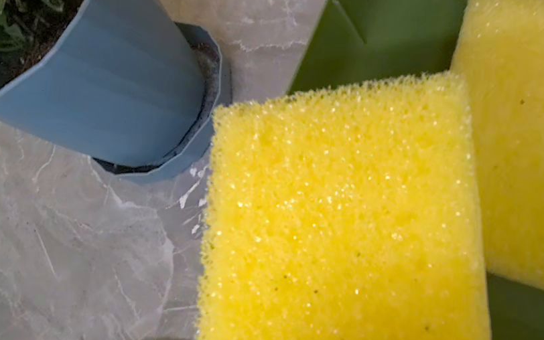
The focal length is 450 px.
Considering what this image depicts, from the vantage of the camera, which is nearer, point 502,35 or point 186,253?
point 502,35

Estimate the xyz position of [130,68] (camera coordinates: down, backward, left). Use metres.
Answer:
(-0.056, -0.304, 0.083)

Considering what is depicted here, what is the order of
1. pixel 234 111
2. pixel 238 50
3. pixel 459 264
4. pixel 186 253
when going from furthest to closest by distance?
pixel 238 50 > pixel 186 253 > pixel 234 111 > pixel 459 264

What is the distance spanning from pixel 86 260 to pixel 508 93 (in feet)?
1.097

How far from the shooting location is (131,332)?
1.098 ft

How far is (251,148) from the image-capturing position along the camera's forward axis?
11.2cm

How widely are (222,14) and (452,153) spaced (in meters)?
0.357

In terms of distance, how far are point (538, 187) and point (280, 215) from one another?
0.350 ft

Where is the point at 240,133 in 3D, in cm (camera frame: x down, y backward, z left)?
(-0.8, -11.5, 0.7)

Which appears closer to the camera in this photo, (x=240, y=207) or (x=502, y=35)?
(x=240, y=207)

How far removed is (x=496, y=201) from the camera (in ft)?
0.515

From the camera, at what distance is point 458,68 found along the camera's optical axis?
0.182m

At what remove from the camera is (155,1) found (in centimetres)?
33.1

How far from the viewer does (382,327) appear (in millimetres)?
86

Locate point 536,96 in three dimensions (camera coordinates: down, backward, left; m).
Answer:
(-0.026, -0.163, -0.101)

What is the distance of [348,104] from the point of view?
109 mm

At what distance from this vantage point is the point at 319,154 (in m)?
0.106

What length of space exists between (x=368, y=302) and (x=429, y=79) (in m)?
0.052

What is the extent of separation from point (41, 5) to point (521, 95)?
0.265 m

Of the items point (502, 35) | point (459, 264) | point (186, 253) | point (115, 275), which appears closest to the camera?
point (459, 264)

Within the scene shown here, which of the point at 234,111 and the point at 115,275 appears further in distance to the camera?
the point at 115,275

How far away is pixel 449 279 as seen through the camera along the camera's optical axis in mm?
88

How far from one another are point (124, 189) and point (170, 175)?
0.049 meters
